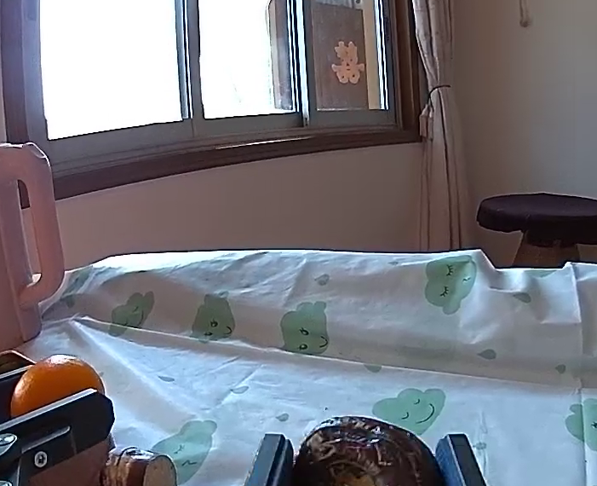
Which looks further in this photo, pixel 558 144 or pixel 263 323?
pixel 558 144

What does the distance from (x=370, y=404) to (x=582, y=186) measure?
2.27 metres

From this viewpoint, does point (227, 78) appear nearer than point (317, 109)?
Yes

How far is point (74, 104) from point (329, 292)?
1192 millimetres

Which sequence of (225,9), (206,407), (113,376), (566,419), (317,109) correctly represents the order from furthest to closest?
1. (317,109)
2. (225,9)
3. (113,376)
4. (206,407)
5. (566,419)

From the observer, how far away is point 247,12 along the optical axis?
5.781 feet

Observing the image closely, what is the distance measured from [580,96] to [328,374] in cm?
228.3

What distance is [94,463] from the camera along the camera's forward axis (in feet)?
0.87

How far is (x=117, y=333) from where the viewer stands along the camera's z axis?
476mm

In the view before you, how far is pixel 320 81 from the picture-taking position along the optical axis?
2056mm

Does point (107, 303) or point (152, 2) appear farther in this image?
point (152, 2)

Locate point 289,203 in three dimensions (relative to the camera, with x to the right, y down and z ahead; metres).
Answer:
(-0.034, -0.139, 1.838)

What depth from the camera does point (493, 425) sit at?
28.4 centimetres

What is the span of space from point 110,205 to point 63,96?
13.37 inches

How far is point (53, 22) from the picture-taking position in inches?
48.85

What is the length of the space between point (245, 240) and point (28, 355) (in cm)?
125.1

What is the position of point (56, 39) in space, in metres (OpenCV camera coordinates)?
(-0.672, -0.573, 1.259)

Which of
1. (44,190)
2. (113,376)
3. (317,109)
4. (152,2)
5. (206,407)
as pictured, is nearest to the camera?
(206,407)

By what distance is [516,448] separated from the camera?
0.26 m

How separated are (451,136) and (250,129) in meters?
1.01

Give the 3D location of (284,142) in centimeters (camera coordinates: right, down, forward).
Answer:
(-5.4, -34.6, 178.9)

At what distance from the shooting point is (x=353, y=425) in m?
0.11

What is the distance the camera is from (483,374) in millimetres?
347
